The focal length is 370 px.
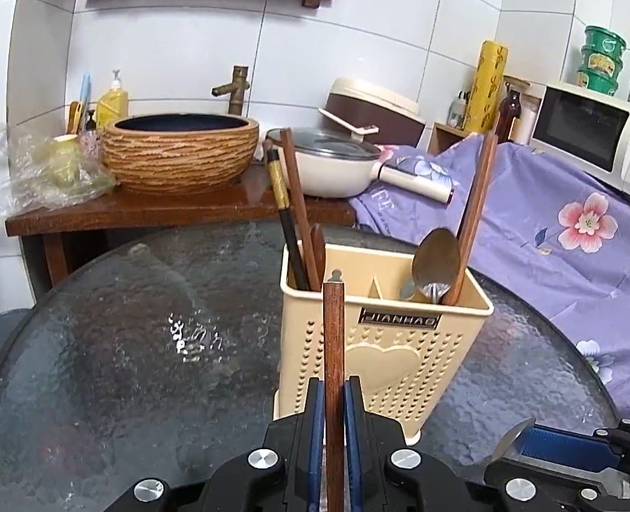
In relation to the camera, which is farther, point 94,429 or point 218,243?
point 218,243

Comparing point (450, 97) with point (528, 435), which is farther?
point (450, 97)

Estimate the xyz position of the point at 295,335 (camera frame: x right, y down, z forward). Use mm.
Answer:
(-12, 50, 230)

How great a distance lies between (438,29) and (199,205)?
1.064m

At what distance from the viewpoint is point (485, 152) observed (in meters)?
0.264

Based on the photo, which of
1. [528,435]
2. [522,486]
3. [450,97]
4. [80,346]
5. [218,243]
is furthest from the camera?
[450,97]

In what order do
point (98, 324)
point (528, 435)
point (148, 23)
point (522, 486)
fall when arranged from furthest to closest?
point (148, 23) → point (98, 324) → point (528, 435) → point (522, 486)

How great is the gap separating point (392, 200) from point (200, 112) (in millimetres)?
649

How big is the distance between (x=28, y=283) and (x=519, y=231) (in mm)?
1221

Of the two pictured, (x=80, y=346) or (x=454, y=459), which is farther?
(x=80, y=346)

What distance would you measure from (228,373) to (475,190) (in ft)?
0.934

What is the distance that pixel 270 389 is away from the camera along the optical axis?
13.42 inches

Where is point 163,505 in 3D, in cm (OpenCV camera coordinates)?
(-3.2, 5.0, 5.8)

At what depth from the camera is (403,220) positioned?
2.774 ft

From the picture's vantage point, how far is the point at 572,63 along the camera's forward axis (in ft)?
2.917

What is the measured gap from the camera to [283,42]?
3.339ft

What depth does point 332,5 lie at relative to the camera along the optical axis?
99.3 cm

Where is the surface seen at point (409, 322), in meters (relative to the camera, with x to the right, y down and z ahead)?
(0.060, 0.041, 0.226)

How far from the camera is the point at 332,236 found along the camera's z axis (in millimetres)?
697

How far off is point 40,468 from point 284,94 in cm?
113.7

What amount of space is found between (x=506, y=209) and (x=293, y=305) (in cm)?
85.8

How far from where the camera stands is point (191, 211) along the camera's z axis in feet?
2.341

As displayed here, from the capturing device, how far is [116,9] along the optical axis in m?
0.796
